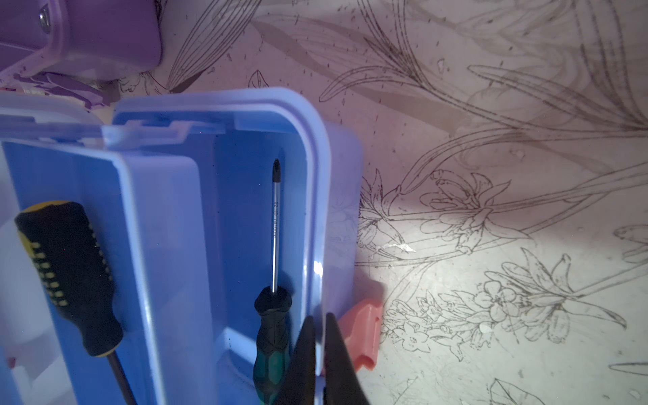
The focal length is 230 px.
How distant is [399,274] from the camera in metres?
0.148

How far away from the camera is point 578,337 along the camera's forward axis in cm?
11.2

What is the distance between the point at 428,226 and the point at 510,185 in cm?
4.3

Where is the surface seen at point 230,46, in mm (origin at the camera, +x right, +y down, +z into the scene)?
(-68, -109, 175)

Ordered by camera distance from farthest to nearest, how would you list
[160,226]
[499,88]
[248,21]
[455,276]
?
[248,21]
[455,276]
[499,88]
[160,226]

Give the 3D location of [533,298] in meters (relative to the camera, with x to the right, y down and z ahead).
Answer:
(0.111, 0.048, 0.117)

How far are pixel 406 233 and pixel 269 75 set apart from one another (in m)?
0.138

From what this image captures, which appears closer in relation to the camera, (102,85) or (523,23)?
(523,23)

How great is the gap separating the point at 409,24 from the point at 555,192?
0.104 metres

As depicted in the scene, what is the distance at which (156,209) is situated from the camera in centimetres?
8.5

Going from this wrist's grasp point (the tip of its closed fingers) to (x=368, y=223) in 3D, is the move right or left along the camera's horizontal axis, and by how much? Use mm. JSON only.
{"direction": "right", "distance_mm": 33}

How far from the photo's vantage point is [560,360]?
117 mm

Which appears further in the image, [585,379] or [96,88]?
[96,88]

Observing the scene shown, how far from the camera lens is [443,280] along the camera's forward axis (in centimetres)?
13.6

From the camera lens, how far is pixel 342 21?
0.439 feet

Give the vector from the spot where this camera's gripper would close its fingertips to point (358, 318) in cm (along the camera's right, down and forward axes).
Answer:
(2.5, 2.2, 5.2)

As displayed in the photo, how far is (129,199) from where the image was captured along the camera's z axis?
78mm

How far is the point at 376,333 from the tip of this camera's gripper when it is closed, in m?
0.076

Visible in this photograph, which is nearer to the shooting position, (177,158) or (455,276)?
(177,158)

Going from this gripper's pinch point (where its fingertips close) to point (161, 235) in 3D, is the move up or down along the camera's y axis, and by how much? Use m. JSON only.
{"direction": "up", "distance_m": 0.037}

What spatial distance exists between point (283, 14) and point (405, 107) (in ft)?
0.330

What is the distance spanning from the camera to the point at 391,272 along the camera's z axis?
0.150m

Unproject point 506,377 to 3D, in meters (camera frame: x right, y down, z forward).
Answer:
(0.108, 0.096, 0.130)

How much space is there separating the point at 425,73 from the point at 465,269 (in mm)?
103

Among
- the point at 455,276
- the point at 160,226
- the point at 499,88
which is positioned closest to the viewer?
the point at 160,226

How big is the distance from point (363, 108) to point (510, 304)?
13.0cm

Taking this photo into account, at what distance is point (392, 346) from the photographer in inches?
6.31
